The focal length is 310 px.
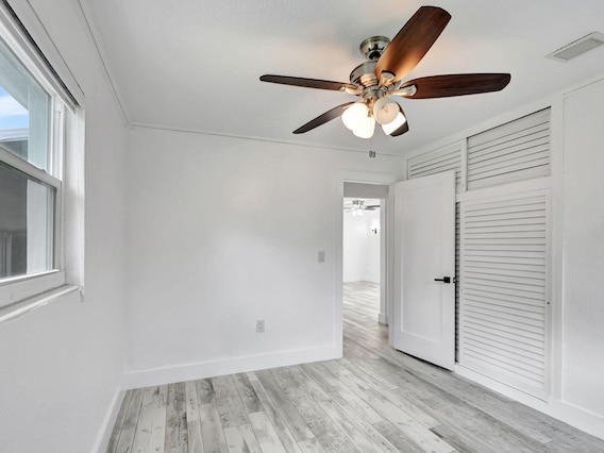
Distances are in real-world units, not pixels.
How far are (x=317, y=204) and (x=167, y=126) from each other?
1658 millimetres

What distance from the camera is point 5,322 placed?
2.64 feet

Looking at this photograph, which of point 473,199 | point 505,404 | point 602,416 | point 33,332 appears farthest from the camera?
point 473,199

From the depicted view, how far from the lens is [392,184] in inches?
149

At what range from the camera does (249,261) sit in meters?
3.14

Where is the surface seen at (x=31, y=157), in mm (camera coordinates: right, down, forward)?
(-1014, -257, 1160)

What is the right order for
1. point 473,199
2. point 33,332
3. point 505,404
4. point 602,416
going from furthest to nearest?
point 473,199
point 505,404
point 602,416
point 33,332

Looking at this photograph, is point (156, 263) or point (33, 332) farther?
point (156, 263)

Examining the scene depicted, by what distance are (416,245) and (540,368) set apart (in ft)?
4.85

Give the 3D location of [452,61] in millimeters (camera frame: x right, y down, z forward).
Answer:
(879, -967, 1848)

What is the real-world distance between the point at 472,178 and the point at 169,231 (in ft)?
9.48

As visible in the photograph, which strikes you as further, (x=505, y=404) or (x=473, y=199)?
(x=473, y=199)

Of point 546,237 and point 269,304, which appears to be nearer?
point 546,237

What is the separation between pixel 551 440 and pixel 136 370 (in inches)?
123

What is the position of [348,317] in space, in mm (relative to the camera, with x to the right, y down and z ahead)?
(771, 1523, 5265)

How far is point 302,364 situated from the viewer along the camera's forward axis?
3248 mm

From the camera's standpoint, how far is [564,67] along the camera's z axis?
1959mm

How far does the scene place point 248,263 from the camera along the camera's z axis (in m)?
3.13

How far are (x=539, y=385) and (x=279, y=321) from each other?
2.20 meters

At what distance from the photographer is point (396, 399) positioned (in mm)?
2542

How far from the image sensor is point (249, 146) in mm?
3166

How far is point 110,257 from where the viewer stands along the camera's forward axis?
2.05 meters

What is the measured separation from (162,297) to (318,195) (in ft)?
6.08
